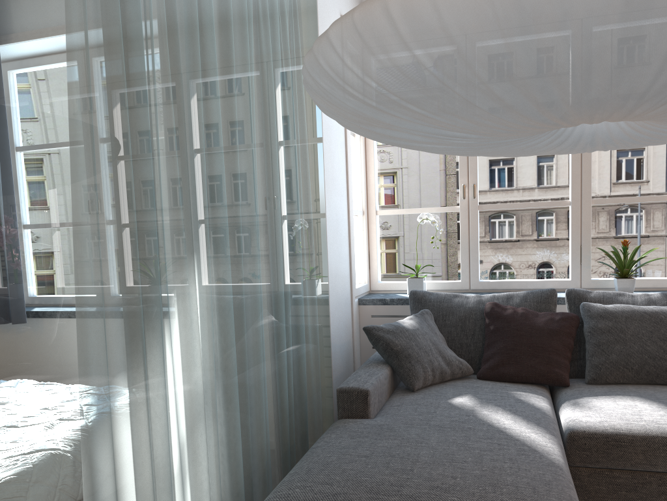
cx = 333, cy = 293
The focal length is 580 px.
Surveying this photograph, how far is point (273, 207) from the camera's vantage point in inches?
95.5

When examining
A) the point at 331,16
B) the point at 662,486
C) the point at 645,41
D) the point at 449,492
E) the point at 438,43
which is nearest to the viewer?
the point at 645,41

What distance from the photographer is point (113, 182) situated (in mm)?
1443

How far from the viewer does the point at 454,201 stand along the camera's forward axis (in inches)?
2316

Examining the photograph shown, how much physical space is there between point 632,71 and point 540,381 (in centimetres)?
216

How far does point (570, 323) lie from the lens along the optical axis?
118 inches

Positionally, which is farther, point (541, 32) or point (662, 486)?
point (662, 486)

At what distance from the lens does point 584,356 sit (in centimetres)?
303

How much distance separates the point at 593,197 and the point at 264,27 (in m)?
56.4

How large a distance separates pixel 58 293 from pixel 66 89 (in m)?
0.46

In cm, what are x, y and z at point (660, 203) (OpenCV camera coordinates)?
(2812, -779, 4958)

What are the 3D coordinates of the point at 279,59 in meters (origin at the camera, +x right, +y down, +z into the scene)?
(-0.24, -1.02, 2.50)

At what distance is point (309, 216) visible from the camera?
9.38ft

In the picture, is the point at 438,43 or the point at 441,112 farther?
the point at 441,112

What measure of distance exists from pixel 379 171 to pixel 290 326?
201 ft

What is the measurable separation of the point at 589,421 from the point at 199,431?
1590mm

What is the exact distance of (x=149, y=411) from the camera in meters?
1.58

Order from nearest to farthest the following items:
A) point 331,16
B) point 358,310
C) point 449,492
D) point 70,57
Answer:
point 70,57 < point 449,492 < point 331,16 < point 358,310

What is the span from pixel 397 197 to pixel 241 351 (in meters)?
60.7

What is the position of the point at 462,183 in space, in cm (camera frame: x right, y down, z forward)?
(85, -73, 381)

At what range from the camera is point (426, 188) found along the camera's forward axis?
2364 inches

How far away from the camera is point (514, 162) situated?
56.5 m

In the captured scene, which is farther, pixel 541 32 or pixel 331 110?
pixel 331 110
